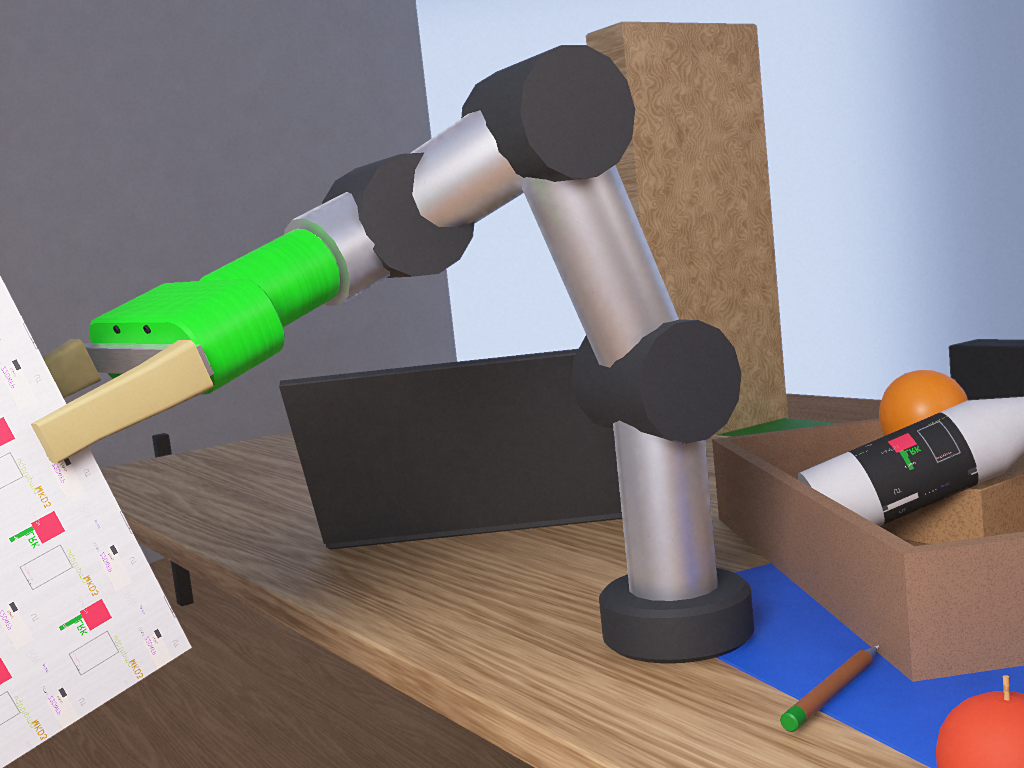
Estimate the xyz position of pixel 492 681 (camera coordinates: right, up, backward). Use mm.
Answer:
(-12, -189, -724)

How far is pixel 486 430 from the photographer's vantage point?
3.336 feet

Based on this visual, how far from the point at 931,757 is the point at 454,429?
541mm

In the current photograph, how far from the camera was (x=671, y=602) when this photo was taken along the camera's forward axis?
724 mm

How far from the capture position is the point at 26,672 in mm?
546

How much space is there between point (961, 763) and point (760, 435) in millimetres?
563

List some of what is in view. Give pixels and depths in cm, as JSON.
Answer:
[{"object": "pen", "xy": [827, 689], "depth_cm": 63.1}]

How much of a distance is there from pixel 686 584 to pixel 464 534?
1.313 ft

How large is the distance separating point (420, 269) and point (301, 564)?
445mm

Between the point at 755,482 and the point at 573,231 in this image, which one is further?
the point at 755,482

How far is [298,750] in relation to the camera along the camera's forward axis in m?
2.589

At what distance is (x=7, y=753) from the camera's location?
21.47 inches

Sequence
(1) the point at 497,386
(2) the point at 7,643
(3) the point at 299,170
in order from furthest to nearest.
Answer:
(3) the point at 299,170
(1) the point at 497,386
(2) the point at 7,643

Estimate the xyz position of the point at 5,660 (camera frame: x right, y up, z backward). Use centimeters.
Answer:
(-23.9, -13.1, -54.0)

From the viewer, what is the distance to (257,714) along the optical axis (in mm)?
2824

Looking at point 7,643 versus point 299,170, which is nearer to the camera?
point 7,643

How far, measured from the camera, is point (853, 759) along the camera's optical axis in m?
0.571

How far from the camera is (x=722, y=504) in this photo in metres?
1.027
